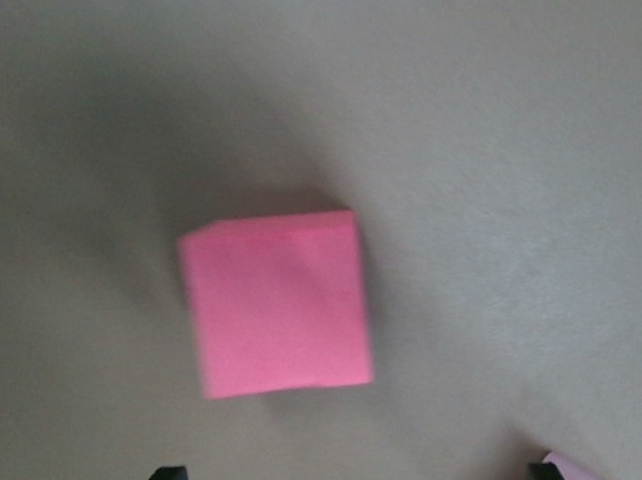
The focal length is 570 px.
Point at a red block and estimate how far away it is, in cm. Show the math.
Pixel: (278, 304)
Endpoints: (192, 312), (364, 295)
Size in pixels = sqrt((364 - 192)^2 + (312 - 295)^2) = 173 px
True size: about 5.9 cm
Depth = focal length * true size / size in pixels = 570 * 5.9 / 173 = 19.4 cm
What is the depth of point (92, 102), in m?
0.237
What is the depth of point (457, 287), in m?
0.264
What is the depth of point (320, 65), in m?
0.241
